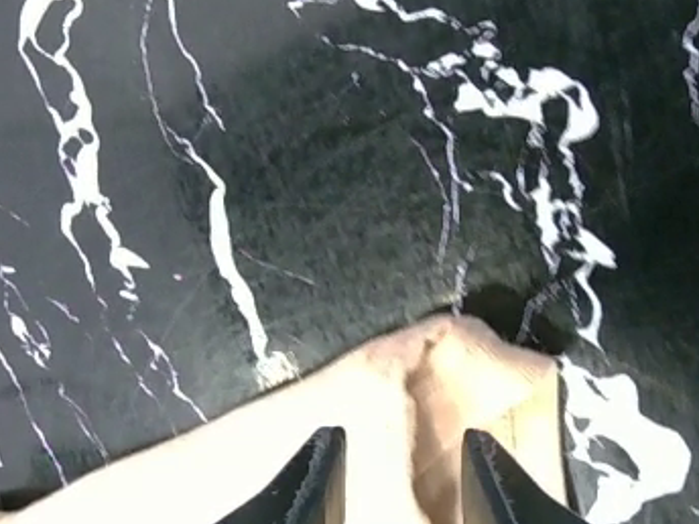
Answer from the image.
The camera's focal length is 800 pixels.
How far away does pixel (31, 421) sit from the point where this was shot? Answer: Maybe 277 millimetres.
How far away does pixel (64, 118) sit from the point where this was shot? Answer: Maybe 239 millimetres.
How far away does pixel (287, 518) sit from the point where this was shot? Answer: Maybe 98 millimetres.
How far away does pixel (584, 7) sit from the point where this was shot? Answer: Maybe 163 millimetres.
